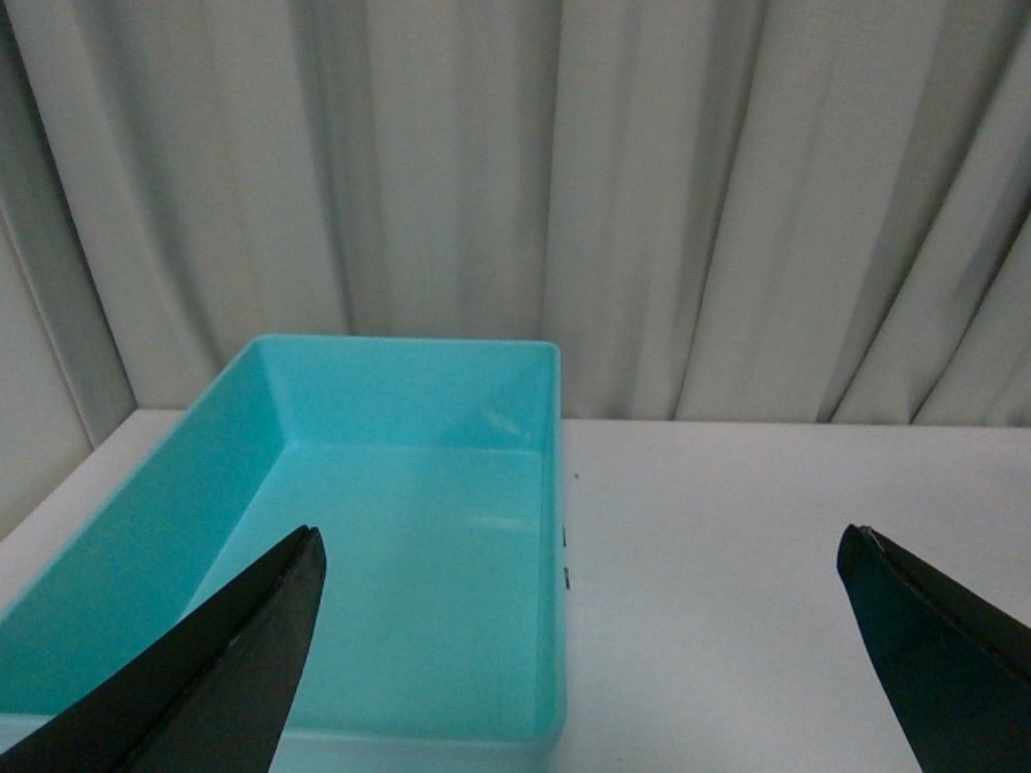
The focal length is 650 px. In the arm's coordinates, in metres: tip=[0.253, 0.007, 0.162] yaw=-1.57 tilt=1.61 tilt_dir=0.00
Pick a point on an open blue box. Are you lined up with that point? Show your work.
Open blue box: at (534, 388)
Where the gripper would land if it went straight down: below the picture
Error right in the picture ≈ 0.013 m
Error up in the picture ≈ 0.382 m
Picture right, in the arm's axes = (cos(yaw), sin(yaw)) = (cos(-1.57), sin(-1.57)) = (0.001, -1.000)
Picture up, in the arm's axes = (-sin(yaw), cos(yaw)) = (1.000, 0.001)
Move = error right × picture right + error up × picture up = 0.013 × (0.001, -1.000) + 0.382 × (1.000, 0.001) = (0.382, -0.013) m
Target = tip + move = (0.253, 0.007) + (0.382, -0.013) = (0.635, -0.006) m
Distance to move = √(0.382² + (-0.013)²) = 0.382 m
Lined up (within 0.02 m)? 0.382 ≥ 0.02, so no
